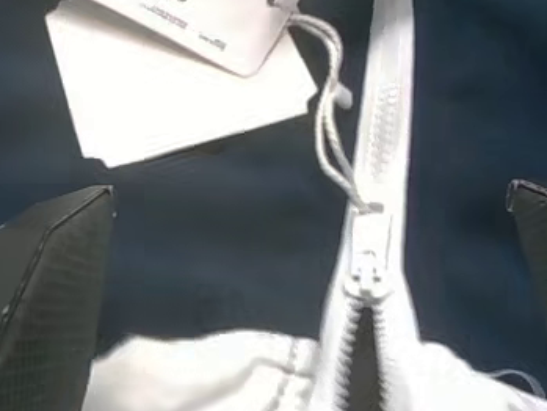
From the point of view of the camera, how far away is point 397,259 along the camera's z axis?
14.8cm

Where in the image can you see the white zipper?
[370, 269]

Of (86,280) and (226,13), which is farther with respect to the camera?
(226,13)

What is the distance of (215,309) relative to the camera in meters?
0.141

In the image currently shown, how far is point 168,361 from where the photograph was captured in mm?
130

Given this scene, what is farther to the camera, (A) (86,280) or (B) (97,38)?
(B) (97,38)

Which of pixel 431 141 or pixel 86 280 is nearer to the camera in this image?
pixel 86 280

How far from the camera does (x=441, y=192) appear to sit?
0.544 feet

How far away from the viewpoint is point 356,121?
183mm

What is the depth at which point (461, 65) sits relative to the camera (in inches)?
7.55

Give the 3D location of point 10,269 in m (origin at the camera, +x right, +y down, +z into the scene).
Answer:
(-0.030, 0.007, 0.069)

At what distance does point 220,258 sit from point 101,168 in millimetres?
43

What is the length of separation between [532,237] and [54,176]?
120 mm

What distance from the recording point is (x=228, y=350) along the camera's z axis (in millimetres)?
133

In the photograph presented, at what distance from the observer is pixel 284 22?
201mm

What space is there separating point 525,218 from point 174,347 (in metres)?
0.074

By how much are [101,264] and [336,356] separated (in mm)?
57

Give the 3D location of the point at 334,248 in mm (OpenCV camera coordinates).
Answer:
(15, 11, 156)
